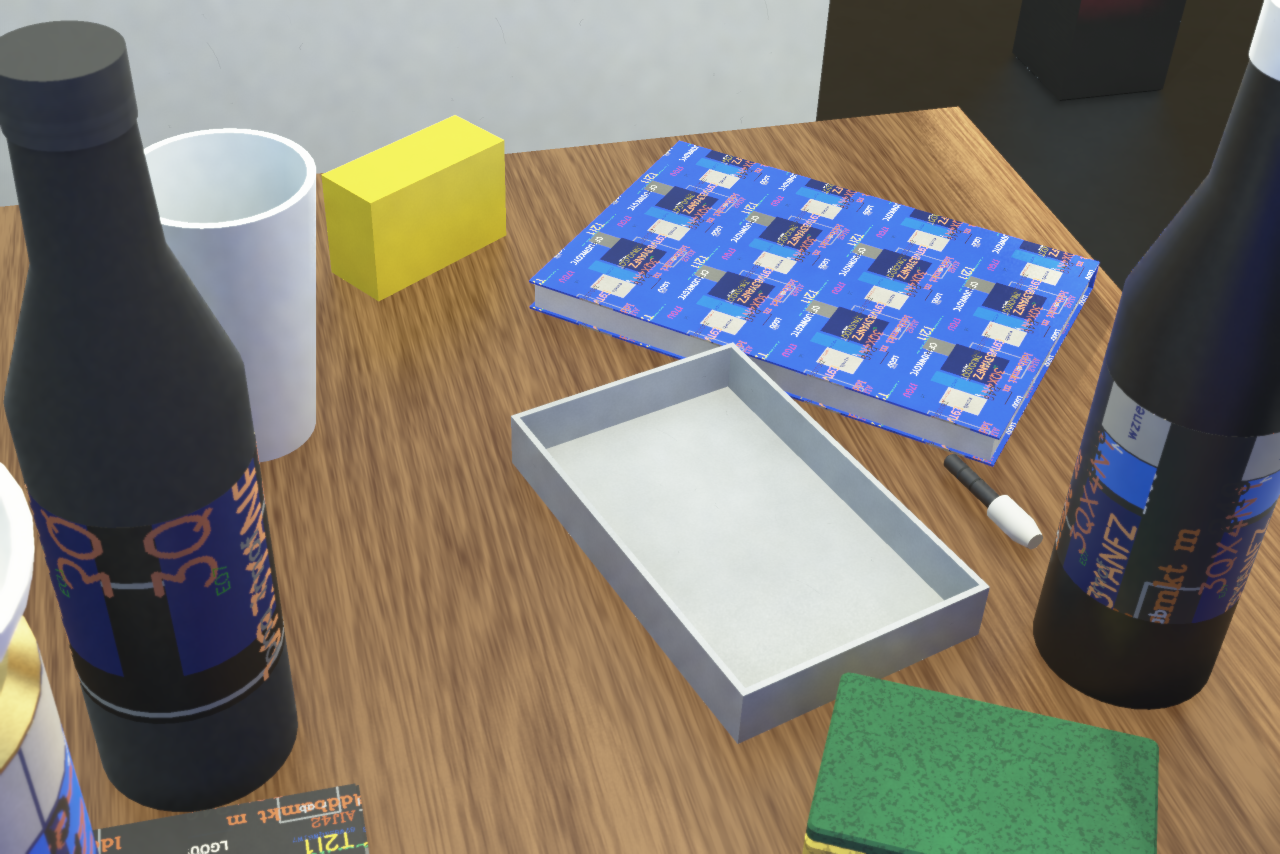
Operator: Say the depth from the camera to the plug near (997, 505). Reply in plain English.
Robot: It's about 22.9 inches away.
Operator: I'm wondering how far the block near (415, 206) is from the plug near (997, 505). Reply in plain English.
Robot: Looks like 10.7 inches.
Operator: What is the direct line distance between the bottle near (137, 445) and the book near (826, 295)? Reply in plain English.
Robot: Around 13.9 inches.
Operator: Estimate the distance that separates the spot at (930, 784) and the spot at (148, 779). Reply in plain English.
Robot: About 8.9 inches apart.
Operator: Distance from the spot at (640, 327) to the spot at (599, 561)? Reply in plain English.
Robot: Straight line: 5.4 inches.
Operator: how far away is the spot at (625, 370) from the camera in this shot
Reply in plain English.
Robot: 25.7 inches or so.
